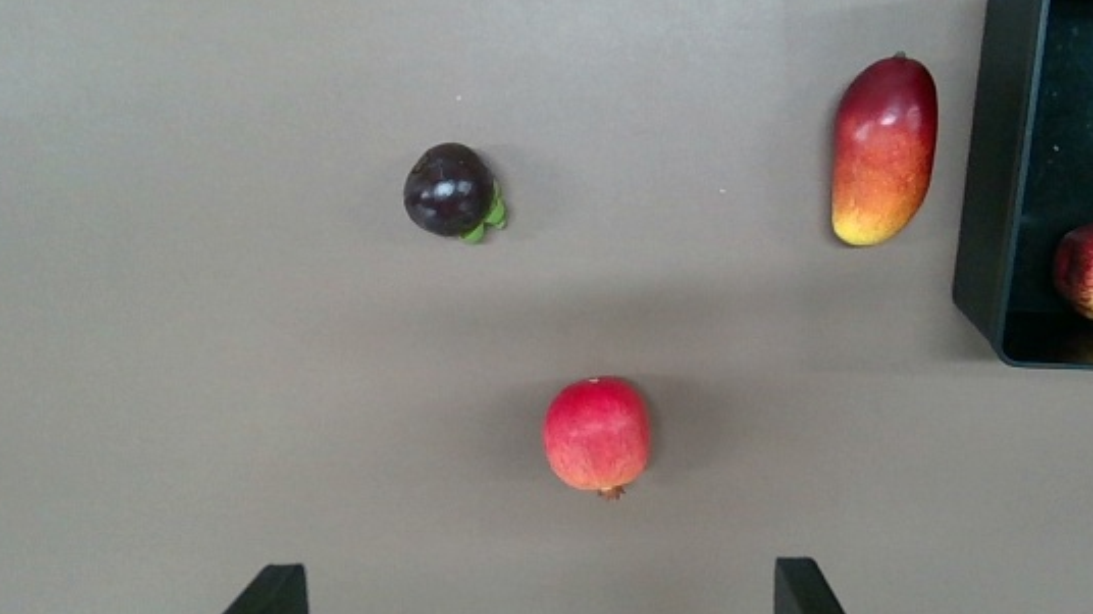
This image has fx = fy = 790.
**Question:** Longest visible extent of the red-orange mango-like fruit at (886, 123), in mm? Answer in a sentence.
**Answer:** The longest visible dimension of the red-orange mango-like fruit at (886, 123) is 116 mm.

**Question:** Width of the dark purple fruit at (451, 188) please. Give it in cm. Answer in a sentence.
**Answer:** In reality, the dark purple fruit at (451, 188) is 5.9 cm wide.

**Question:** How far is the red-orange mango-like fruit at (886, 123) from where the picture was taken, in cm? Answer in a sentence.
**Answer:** Measured from the camera, the red-orange mango-like fruit at (886, 123) is 48.2 cm away.

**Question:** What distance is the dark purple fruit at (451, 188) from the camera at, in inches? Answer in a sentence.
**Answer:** The dark purple fruit at (451, 188) sits 20.1 in from the camera.

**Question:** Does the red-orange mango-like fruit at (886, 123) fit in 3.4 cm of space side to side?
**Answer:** No

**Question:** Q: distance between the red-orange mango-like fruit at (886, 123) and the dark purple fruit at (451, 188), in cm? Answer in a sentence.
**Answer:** The distance separating the red-orange mango-like fruit at (886, 123) and the dark purple fruit at (451, 188) is roughly 27.5 cm.

